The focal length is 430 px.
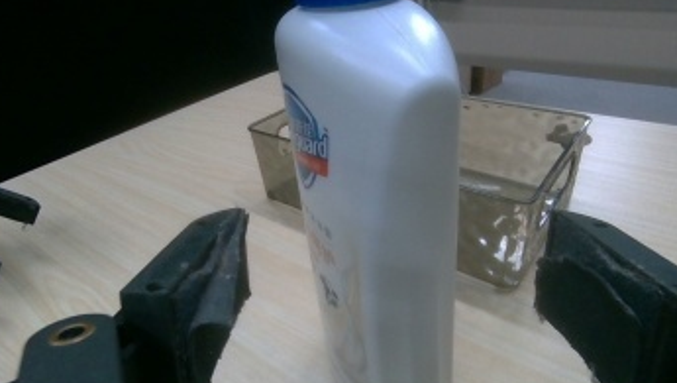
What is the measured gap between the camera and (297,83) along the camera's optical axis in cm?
14.4

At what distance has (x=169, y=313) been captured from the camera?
2.59 inches

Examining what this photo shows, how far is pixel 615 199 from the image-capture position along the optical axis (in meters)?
0.378

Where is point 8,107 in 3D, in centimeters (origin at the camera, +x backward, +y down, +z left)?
(-115.8, -22.2, 86.7)

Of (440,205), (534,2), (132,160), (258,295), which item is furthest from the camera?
(534,2)

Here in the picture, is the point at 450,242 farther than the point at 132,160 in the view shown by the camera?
No

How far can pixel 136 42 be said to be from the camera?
1.363m

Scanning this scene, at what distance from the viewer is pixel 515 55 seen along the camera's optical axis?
1.567 meters

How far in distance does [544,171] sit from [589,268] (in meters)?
0.346

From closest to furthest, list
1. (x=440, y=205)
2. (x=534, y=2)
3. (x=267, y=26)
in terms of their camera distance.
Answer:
(x=440, y=205)
(x=534, y=2)
(x=267, y=26)

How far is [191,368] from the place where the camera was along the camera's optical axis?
0.070 metres

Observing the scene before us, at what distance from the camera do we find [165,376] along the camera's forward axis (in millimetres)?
68

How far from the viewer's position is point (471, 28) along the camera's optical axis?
1.618 metres

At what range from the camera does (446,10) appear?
1643 millimetres

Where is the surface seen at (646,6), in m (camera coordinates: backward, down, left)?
(-1.252, -0.554, -0.925)

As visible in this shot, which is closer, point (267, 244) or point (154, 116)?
point (267, 244)

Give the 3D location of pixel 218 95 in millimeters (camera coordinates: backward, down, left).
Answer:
(-741, -164, 203)

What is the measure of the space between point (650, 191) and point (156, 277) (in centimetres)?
44.6

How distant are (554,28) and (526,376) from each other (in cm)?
150.1

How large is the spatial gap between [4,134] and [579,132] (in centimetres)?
137.0

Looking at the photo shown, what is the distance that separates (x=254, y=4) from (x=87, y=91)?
0.630 m

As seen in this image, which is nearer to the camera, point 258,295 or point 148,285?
point 148,285

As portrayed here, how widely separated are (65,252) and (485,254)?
1.216 ft
